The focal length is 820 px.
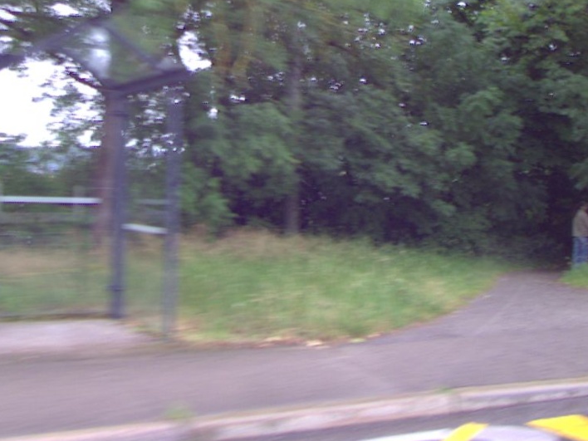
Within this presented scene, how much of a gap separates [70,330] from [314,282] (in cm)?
255

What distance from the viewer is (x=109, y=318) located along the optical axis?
8233 mm

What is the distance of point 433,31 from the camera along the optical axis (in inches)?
744

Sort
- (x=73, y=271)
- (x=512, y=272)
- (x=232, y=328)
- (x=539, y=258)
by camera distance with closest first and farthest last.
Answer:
(x=232, y=328) < (x=73, y=271) < (x=512, y=272) < (x=539, y=258)

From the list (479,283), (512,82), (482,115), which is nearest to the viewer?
(479,283)

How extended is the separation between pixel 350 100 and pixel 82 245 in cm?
659

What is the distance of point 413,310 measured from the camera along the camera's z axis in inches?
358

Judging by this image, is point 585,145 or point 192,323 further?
point 585,145

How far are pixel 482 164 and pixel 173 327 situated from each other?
15.1m

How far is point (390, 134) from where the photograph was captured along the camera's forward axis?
18.3 metres

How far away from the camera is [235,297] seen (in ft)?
27.0

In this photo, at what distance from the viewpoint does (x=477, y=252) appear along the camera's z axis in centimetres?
1919

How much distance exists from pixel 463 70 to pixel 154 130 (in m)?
7.12

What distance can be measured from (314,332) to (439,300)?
7.89 feet

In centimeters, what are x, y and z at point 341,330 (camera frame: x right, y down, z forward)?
(41, 98, 779)

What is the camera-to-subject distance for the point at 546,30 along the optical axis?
22.9 meters

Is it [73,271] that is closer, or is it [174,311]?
[174,311]

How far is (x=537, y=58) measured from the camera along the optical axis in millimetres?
23240

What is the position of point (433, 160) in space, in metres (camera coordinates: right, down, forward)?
(2.87, -1.22, 17.98)

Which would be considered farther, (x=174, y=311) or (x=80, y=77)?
(x=80, y=77)

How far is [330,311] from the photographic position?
785cm

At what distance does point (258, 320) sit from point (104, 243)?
17.4 feet

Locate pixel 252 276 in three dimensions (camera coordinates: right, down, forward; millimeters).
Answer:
(-511, 625, 9723)
